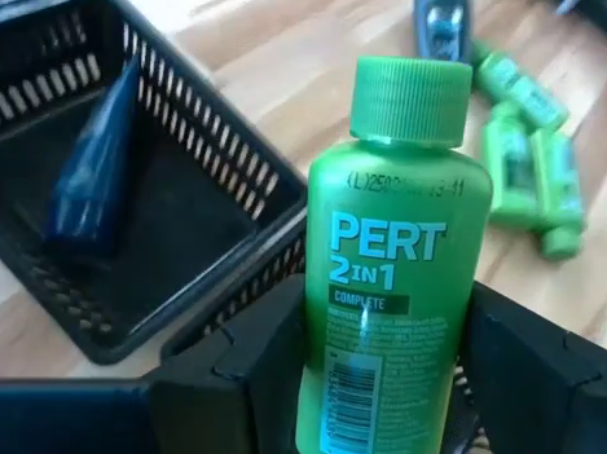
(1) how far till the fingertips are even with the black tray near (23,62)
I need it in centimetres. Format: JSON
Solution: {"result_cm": 12.5}
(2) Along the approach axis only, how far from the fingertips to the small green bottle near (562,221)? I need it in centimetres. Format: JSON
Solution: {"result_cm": 18.0}
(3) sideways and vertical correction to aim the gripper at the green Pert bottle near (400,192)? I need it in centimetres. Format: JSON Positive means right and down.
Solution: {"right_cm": 0.1, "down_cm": -3.5}
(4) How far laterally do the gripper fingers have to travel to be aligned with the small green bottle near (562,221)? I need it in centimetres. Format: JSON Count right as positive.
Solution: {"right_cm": 14.3}
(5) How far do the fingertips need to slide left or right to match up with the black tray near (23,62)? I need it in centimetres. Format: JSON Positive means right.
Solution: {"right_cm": -16.8}
